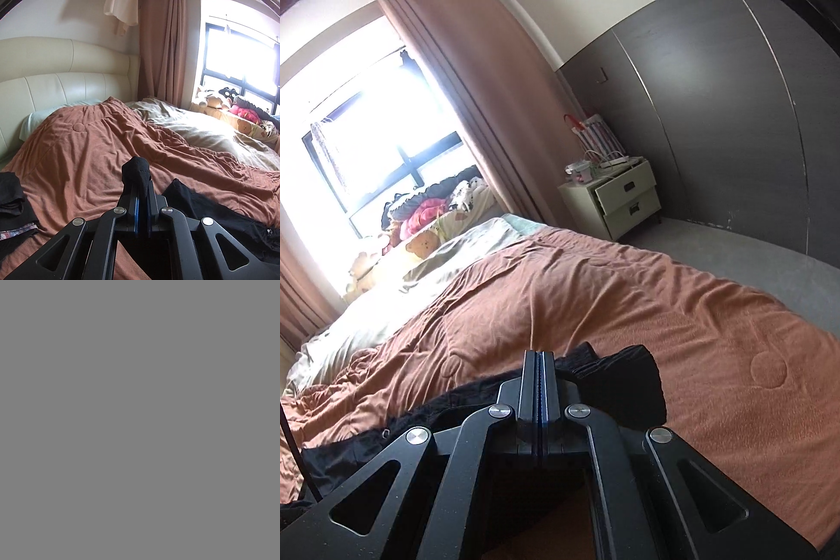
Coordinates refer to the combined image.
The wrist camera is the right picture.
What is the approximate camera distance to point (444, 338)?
0.522 meters

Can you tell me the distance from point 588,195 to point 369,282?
52.89 inches

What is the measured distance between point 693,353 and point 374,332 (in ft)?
3.062

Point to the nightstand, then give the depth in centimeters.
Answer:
(620, 198), 125.9 centimeters

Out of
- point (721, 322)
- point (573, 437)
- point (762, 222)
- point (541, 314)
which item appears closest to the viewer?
point (573, 437)

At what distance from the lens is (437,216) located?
1443 mm

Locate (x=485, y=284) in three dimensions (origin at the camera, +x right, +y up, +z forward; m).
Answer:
(-0.181, -0.008, 0.646)

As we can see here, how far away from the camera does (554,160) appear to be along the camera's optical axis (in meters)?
1.615

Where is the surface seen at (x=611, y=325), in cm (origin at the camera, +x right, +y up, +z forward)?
(7.2, -6.3, 37.2)

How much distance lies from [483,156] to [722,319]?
1.488 m

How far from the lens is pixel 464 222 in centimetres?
142.9

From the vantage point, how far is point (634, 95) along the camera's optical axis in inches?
43.56

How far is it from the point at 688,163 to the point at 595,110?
637 millimetres

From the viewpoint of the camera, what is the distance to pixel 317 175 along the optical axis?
4.985 feet

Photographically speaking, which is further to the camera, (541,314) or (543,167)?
(543,167)

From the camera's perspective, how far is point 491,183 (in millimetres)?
1436

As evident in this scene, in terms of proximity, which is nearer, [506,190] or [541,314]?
[541,314]

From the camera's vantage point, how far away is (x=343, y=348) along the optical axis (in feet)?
2.456
